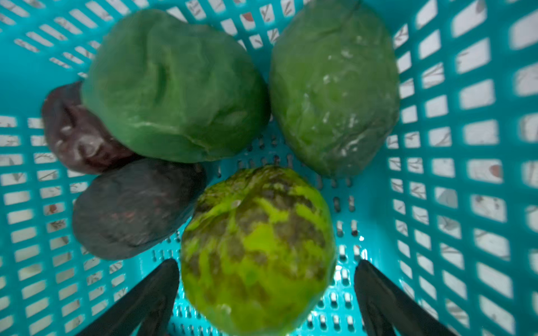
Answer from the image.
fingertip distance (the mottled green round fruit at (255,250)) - 35 mm
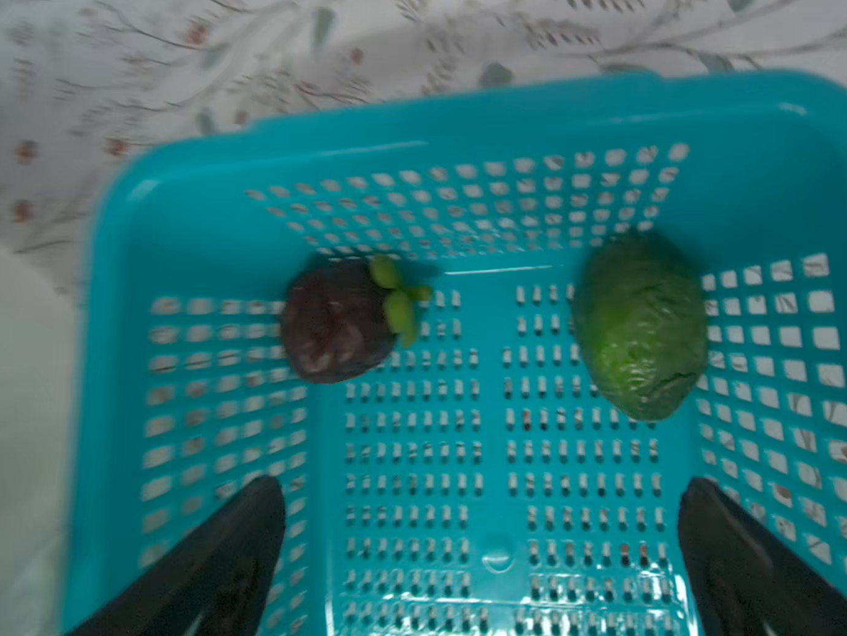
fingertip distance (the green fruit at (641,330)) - 102 mm
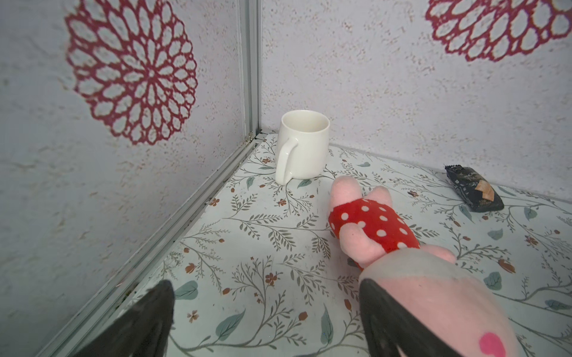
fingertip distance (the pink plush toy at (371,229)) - 146 mm
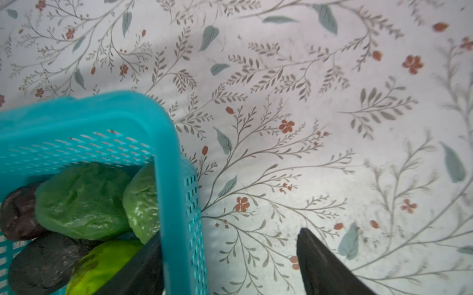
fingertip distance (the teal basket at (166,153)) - 60 mm
